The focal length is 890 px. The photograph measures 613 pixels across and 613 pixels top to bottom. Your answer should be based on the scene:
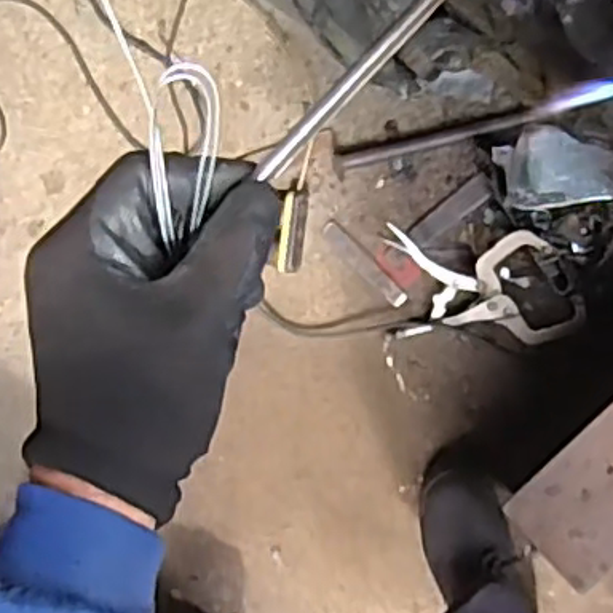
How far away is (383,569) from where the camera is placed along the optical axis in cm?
126.1

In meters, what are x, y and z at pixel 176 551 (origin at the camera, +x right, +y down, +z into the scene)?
(-0.182, 0.347, 1.312)

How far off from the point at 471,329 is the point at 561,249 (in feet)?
0.527

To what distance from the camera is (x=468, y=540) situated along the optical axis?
116.4 cm

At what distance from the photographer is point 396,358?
1231 mm

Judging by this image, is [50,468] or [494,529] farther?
[494,529]

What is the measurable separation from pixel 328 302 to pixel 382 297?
79 mm

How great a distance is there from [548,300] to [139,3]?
28.68 inches

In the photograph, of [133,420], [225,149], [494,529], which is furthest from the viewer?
[225,149]

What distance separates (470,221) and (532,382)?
0.234 meters

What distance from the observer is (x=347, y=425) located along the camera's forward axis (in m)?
1.262

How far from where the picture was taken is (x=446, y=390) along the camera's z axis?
3.985ft

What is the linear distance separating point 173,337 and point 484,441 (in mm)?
944

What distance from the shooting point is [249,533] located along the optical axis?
4.247 feet

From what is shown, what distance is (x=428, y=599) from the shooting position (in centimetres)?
123.6

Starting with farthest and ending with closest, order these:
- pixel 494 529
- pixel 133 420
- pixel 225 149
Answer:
pixel 225 149 > pixel 494 529 > pixel 133 420

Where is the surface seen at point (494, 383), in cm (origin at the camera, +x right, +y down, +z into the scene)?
(25.6, 10.5, 120.0)

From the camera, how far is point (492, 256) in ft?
3.716

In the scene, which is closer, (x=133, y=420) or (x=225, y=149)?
(x=133, y=420)

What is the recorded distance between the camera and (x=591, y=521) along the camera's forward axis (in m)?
0.933

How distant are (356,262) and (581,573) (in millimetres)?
512

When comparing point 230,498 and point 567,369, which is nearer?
point 567,369

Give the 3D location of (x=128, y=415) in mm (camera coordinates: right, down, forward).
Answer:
(-64, 40, 336)
